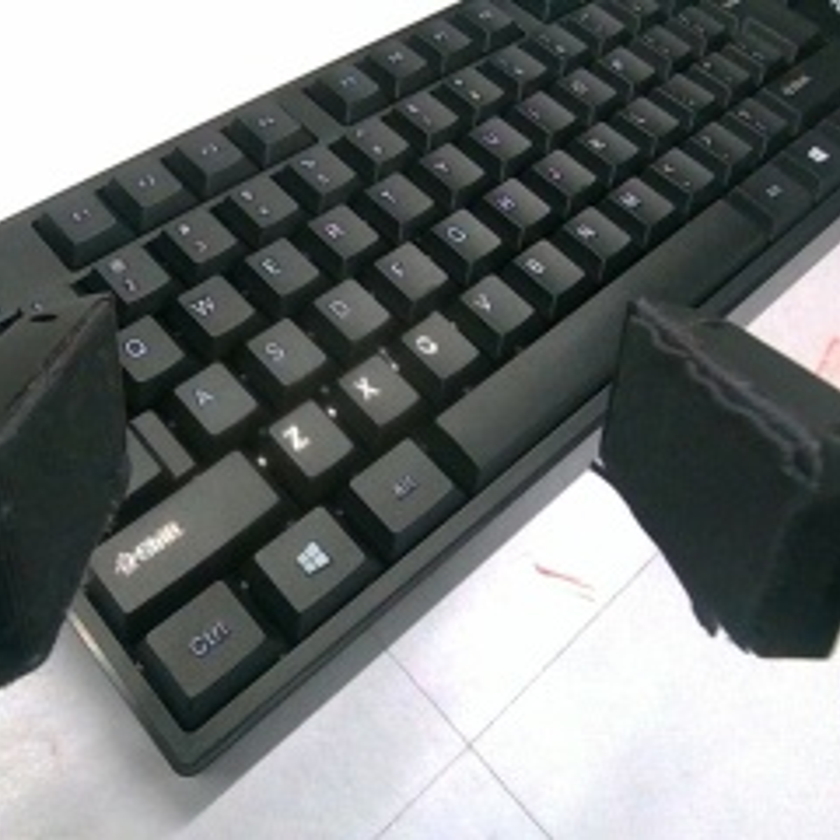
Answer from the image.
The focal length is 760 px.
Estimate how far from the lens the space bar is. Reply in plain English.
The space bar is at a depth of 16.7cm.

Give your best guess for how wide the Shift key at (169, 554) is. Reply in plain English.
To fit around the Shift key at (169, 554), the fingers should spread 1.7cm.

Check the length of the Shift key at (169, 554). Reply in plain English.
The estimate for the length of the Shift key at (169, 554) is 3.8cm.

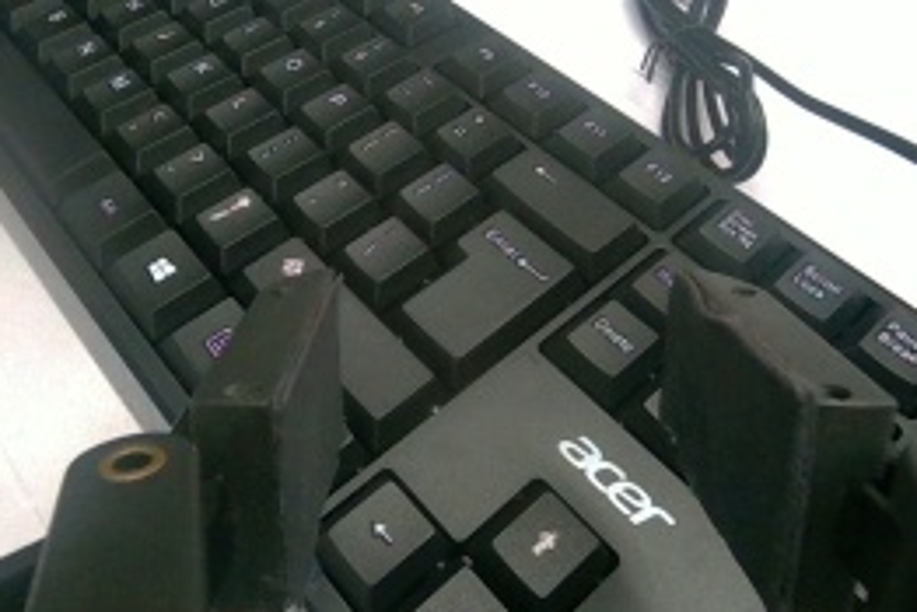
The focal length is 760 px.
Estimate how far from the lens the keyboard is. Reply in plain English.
The keyboard is at a depth of 18.4cm.

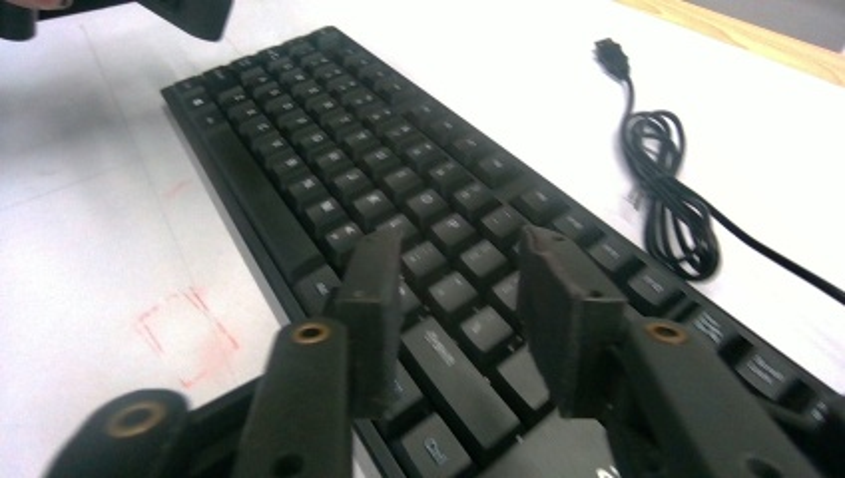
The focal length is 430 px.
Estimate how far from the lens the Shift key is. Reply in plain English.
The Shift key is at a depth of 13.2cm.

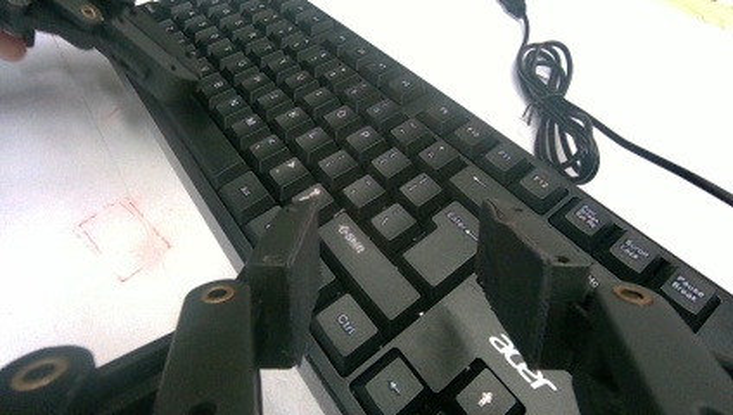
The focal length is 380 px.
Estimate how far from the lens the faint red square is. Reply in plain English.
The faint red square is at a depth of 16.9cm.

